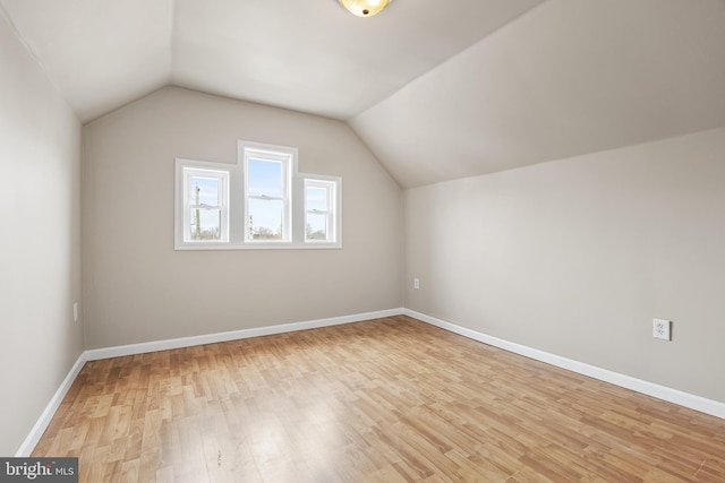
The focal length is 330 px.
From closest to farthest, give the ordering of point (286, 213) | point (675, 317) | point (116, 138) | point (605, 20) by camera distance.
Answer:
1. point (605, 20)
2. point (675, 317)
3. point (116, 138)
4. point (286, 213)

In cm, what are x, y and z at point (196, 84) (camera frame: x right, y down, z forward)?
(-165, -156, 333)

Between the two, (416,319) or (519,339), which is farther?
(416,319)

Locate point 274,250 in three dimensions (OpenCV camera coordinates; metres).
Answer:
(-1.04, 0.11, 3.96)

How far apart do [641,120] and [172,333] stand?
173 inches

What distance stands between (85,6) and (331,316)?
3.54 meters

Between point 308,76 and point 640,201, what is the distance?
116 inches

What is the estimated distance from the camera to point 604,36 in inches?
79.6

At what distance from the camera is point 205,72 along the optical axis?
10.1 ft

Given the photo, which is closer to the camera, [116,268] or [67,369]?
[67,369]

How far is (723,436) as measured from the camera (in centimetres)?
192

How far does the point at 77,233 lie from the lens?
2.89 m

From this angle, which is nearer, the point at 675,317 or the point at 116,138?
the point at 675,317

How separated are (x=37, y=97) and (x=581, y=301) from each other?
13.3 ft

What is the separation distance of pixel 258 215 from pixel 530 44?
10.2 ft

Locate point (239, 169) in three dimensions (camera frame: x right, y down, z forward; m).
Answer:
(-1.37, -0.81, 3.72)

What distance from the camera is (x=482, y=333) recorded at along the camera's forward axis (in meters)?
3.72

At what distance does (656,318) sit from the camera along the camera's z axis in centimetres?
242

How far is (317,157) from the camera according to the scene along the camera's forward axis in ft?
13.9

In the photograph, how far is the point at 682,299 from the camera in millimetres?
2303

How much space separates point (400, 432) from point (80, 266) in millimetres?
3064

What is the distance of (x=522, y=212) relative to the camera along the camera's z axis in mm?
3334

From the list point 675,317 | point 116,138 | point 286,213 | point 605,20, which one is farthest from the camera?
point 286,213
